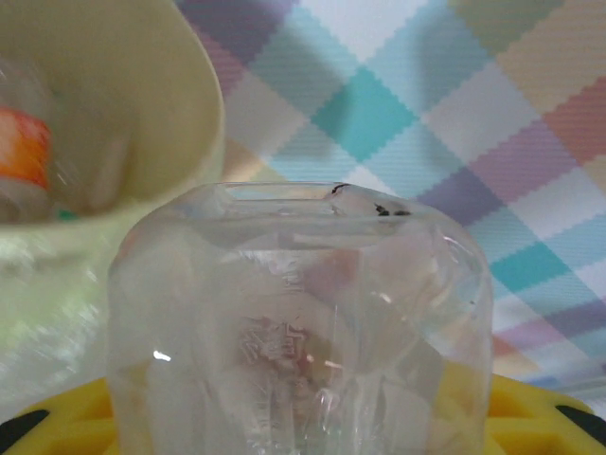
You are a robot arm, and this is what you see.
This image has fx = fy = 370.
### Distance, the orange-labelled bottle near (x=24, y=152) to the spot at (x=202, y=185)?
approx 4.4 inches

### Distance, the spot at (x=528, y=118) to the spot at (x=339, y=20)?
approx 8.9 inches

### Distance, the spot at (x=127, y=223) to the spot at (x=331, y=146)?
approx 12.7 inches

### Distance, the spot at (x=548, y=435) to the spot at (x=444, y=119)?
approx 15.9 inches

